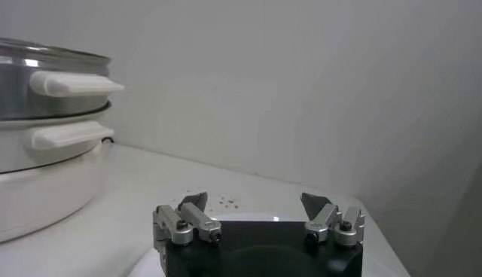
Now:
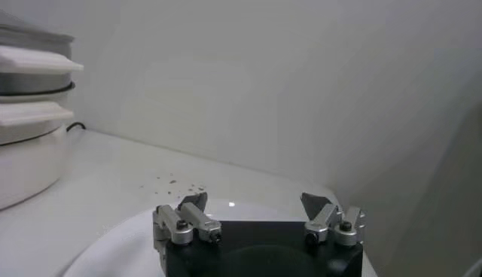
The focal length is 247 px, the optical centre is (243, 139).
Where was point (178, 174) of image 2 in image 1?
[206, 186]
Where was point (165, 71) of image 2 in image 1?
[190, 85]
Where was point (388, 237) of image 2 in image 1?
[421, 248]
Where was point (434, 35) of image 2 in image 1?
[465, 39]
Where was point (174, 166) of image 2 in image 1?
[201, 179]
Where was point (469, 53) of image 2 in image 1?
out of view
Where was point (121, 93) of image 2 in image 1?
[147, 108]
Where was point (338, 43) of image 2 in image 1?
[363, 52]
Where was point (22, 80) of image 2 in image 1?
[70, 102]
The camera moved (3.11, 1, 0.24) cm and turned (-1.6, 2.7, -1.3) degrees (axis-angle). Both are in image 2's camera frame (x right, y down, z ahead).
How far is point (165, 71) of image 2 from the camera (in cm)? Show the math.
Match in image 1: (190, 85)
Lens distortion: small
With the camera's turn undone = (190, 85) rotated by (1.6, -2.7, 1.3) degrees = (179, 76)
Parallax in x = 179 − 165 = 14 px
Pixels from centre = 179 − 243 = -64 px
Depth = (focal length × move right − pixels from centre × move ahead) ÷ parallax = (247 × 3.11 − (-64) × 0.24) ÷ 14 = (768.17 − (-15.36)) ÷ 14 = 783.53 ÷ 14 = 56.0 cm
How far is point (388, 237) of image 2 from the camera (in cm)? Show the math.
Match in image 1: (421, 248)
Lens distortion: small
With the camera's turn undone = (421, 248) rotated by (1.6, -2.7, 1.3) degrees = (400, 240)
Parallax in x = 400 − 388 = 12 px
Pixels from centre = 400 − 243 = 157 px
Depth = (focal length × move right − pixels from centre × move ahead) ÷ parallax = (247 × 3.11 − 157 × 0.24) ÷ 12 = (768.17 − 37.68) ÷ 12 = 730.49 ÷ 12 = 60.9 cm
